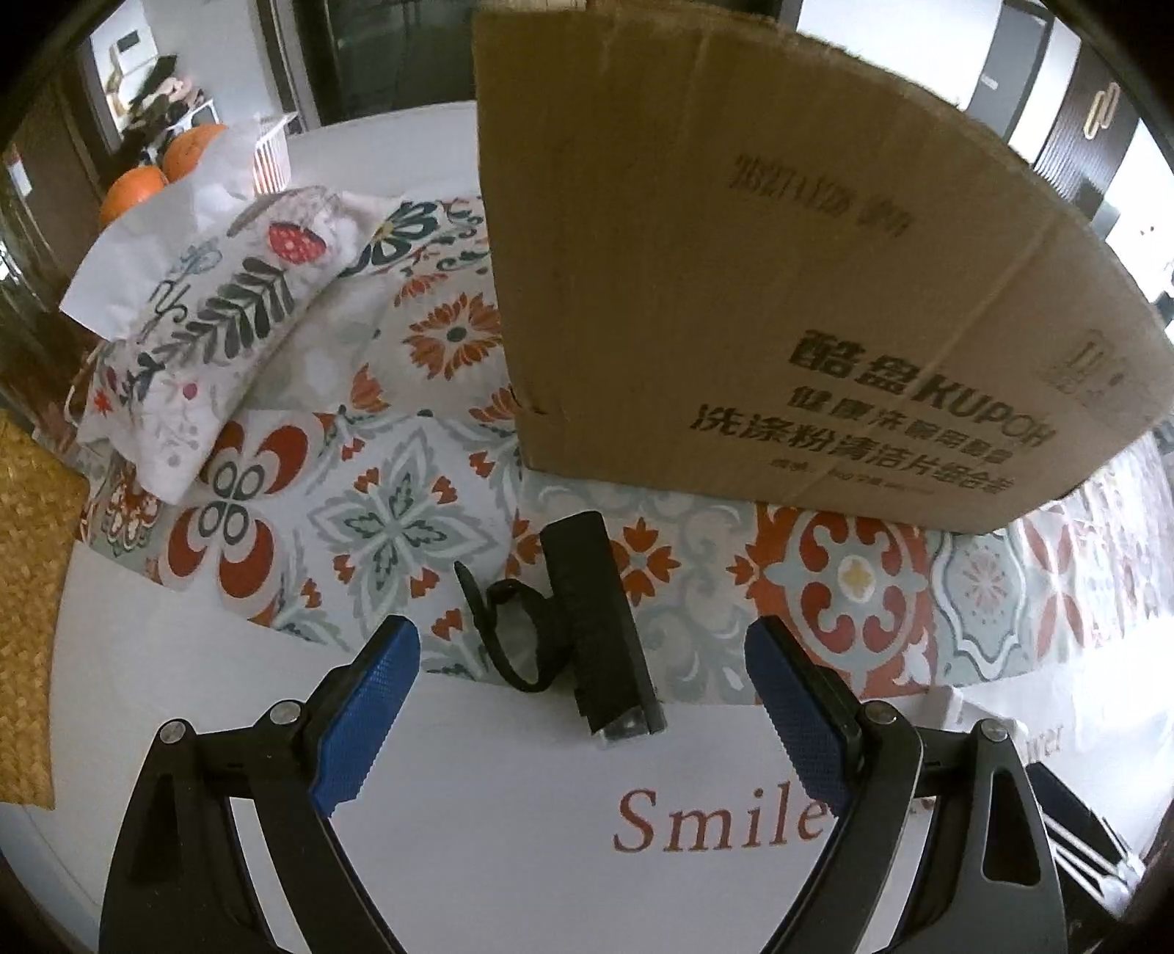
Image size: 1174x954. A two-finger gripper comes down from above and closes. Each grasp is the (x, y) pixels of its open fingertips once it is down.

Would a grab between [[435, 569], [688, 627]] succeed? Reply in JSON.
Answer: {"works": true}

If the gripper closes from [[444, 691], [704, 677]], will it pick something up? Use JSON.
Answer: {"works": true}

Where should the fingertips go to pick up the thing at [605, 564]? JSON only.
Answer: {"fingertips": [[455, 666], [657, 615]]}

